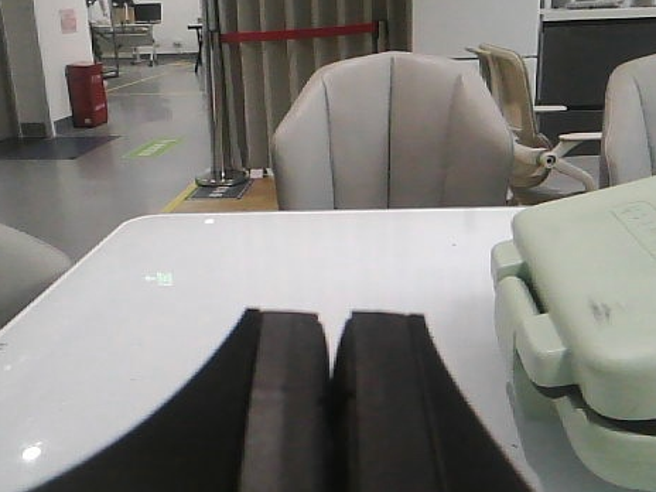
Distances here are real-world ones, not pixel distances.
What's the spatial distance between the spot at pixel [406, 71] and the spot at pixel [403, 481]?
Approximately 148.1 centimetres.
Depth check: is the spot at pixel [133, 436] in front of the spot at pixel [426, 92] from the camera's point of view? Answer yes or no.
Yes.
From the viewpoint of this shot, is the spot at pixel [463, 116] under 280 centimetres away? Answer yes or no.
Yes.
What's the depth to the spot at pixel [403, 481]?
About 7.7 centimetres.
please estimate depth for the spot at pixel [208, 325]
63.3 centimetres.
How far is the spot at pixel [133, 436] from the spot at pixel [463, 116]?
Around 141.9 centimetres.
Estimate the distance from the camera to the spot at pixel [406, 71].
Depth: 149.2 centimetres.
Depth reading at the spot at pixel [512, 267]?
Close to 50.3 centimetres.
